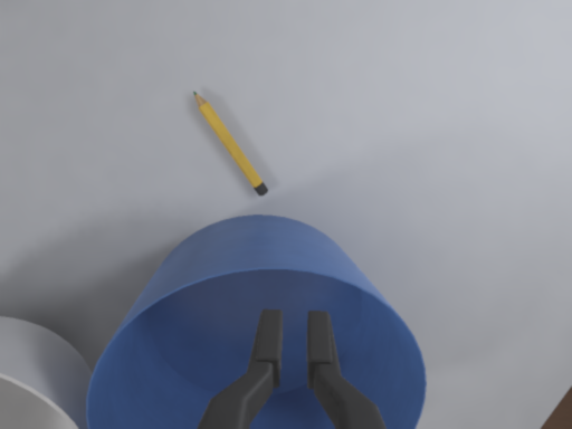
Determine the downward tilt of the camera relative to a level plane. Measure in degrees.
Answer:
68
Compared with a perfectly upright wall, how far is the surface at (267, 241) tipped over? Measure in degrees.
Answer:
5
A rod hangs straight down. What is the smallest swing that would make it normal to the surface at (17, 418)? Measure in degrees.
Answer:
43
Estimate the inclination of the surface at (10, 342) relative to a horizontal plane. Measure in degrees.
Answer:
78
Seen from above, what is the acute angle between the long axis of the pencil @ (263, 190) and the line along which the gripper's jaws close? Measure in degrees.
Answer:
57
